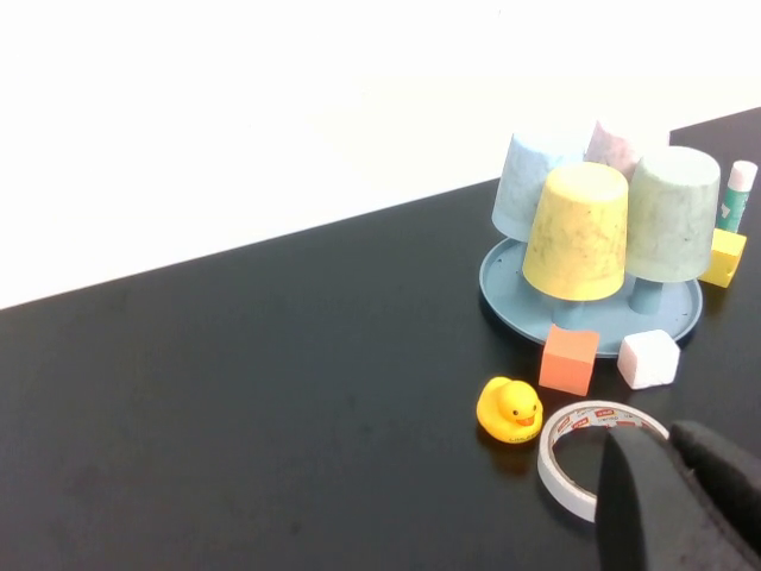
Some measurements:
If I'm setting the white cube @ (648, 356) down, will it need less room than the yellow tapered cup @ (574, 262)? Yes.
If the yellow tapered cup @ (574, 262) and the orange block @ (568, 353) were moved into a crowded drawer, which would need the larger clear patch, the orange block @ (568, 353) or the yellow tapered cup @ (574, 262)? The yellow tapered cup.
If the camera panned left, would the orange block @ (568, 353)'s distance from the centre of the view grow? Yes.
